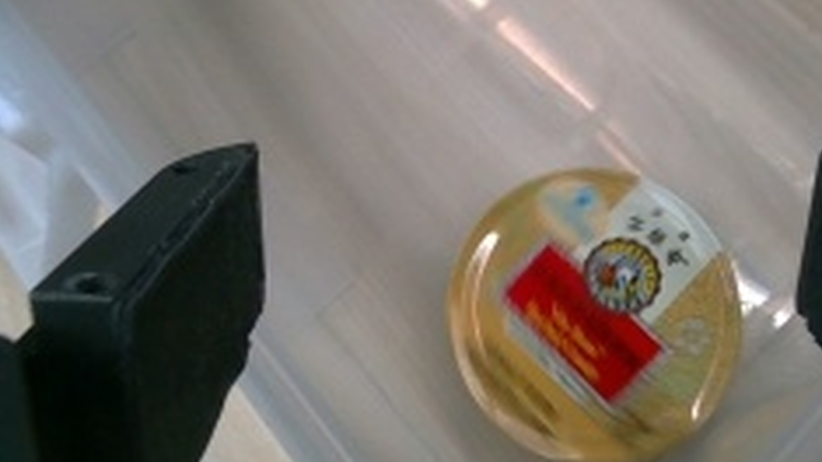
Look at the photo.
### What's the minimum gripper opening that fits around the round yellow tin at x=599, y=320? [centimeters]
7.0 cm

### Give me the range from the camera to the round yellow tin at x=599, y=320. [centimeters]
18.0 cm

